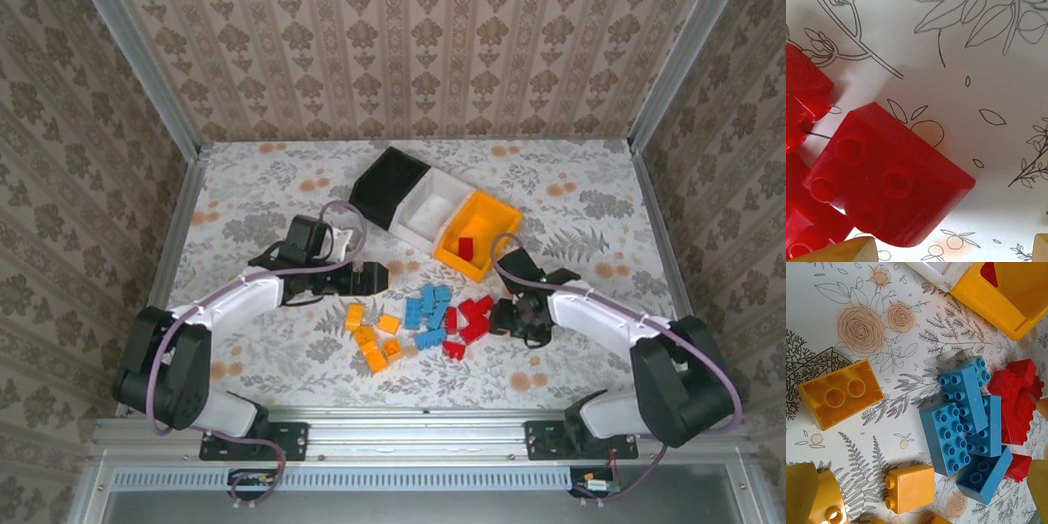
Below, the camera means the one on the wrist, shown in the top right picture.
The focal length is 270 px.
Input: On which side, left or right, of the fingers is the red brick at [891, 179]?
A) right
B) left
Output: B)
